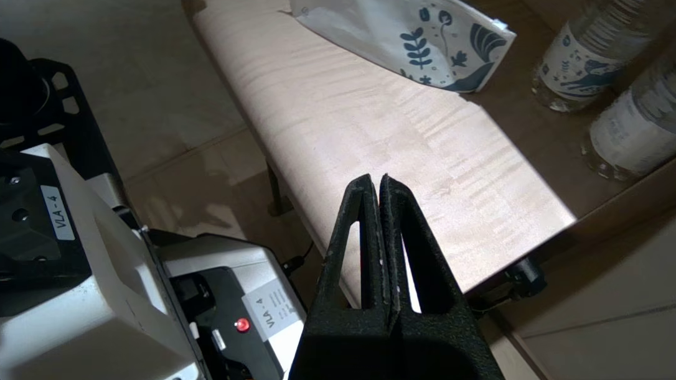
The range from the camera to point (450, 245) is 35.3 centimeters.
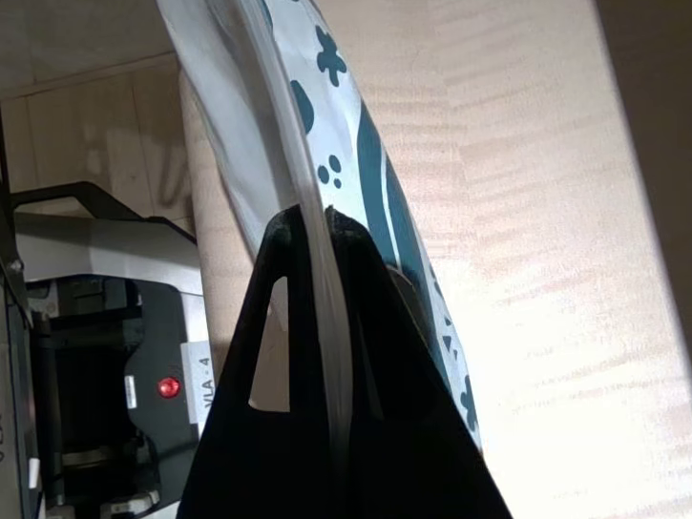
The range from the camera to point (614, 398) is 28.4 centimeters.
